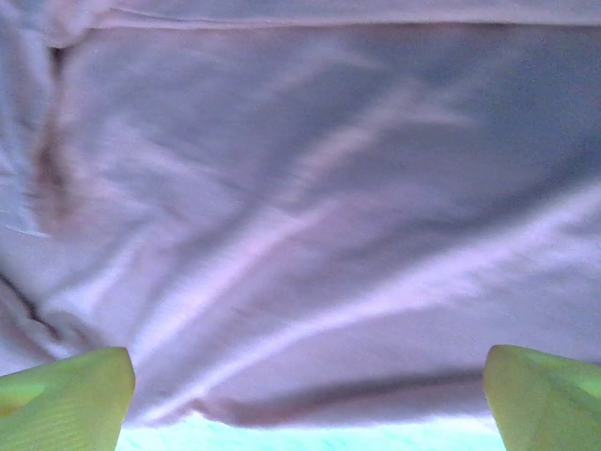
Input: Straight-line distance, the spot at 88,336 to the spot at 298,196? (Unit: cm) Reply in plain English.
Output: Looks like 15.9 cm.
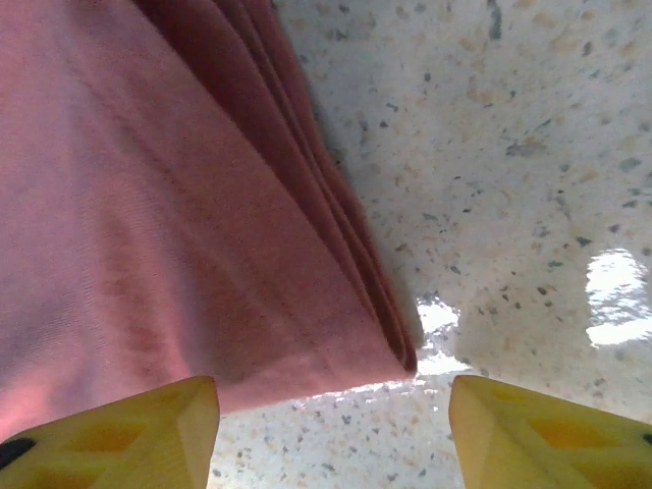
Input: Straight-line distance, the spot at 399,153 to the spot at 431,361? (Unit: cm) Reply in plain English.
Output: Looks like 5.4 cm.
